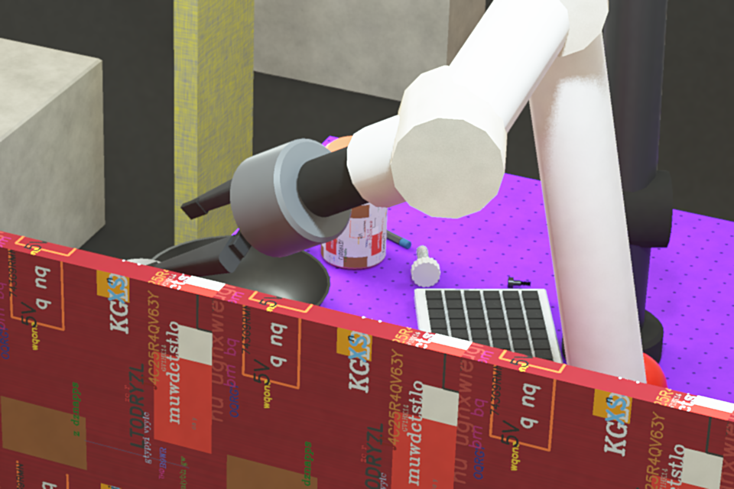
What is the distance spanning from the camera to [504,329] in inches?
96.64

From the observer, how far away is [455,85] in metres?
1.702

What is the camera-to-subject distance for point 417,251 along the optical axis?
8.483ft

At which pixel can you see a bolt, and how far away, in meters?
[425,269], 2.546 meters

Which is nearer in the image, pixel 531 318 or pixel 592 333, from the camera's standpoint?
pixel 592 333

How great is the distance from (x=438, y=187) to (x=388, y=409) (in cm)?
15.0

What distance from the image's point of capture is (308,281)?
2.513m

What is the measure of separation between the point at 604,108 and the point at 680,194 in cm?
262.3

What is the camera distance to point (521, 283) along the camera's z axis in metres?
2.556

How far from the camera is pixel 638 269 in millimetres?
2381

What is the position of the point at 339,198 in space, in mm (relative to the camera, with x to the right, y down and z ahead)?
(-19, -32, 1764)

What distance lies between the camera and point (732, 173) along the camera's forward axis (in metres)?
4.492

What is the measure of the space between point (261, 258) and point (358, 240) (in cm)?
10.0

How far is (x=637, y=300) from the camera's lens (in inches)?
94.45

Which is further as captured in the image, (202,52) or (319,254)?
(202,52)

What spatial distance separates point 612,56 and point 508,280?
323 millimetres

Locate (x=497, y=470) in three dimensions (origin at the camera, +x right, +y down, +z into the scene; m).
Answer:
(0.085, 0.148, 1.680)

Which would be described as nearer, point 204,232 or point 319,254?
point 319,254
